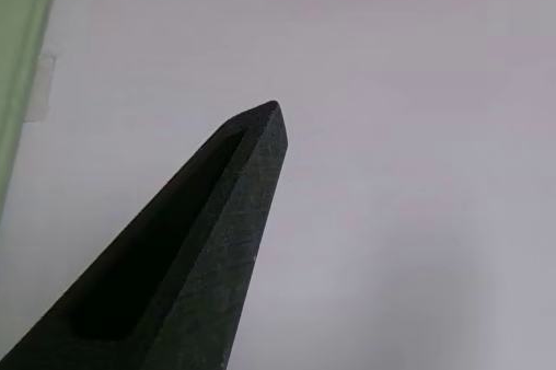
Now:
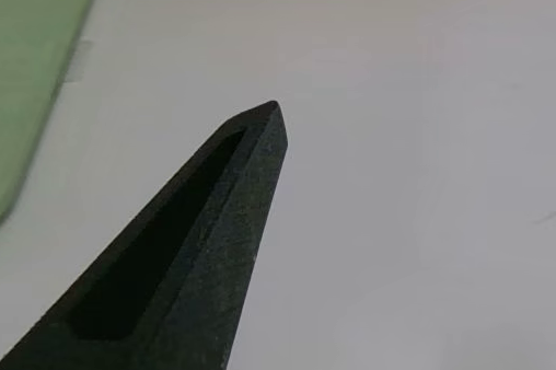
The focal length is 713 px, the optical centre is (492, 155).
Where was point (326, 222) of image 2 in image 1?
[337, 344]
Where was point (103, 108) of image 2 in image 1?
[78, 162]
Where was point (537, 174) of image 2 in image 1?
out of view
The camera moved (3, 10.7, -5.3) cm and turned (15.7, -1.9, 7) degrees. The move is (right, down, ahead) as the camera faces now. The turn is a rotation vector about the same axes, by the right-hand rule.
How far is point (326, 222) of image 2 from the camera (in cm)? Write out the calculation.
Same point in image 1: (337, 344)
Lens distortion: small
Without the rotation = (337, 344) rotated by (-15.7, 1.9, -7) degrees = (384, 592)
Parallax in y = 592 - 222 = 370 px
Pixels from centre = 592 - 155 = 437 px
Depth = (focal length × move down - pixels from centre × move ahead) / parallax = (713 × 10.7 - 437 × (-5.3)) / 370 = (7629.1 - (-2316.1)) / 370 = 9945.2 / 370 = 26.9 cm
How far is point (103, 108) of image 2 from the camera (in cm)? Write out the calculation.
Same point in image 1: (78, 162)
Lens distortion: small
Without the rotation = (78, 162) rotated by (-15.7, 1.9, -7) degrees = (105, 412)
Parallax in y = 412 - 108 = 304 px
Pixels from centre = 412 - 155 = 257 px
Depth = (focal length × move down - pixels from centre × move ahead) / parallax = (713 × 10.7 - 257 × (-5.3)) / 304 = (7629.1 - (-1362.1)) / 304 = 8991.2 / 304 = 29.6 cm
